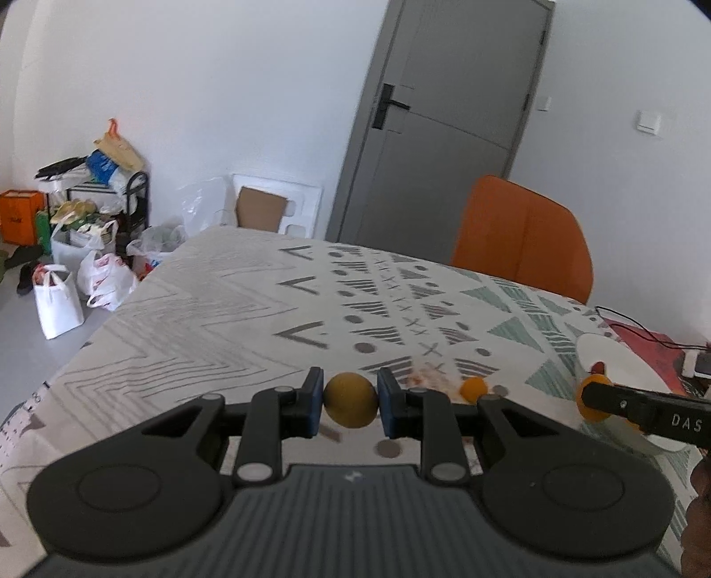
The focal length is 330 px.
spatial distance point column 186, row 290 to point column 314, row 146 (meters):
1.36
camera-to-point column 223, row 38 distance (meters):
1.10
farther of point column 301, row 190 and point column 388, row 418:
point column 301, row 190
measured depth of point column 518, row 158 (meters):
1.50
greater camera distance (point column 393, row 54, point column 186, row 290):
point column 393, row 54
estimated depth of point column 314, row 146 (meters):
1.45
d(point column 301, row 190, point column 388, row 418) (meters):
1.55
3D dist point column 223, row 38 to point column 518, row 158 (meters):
1.61
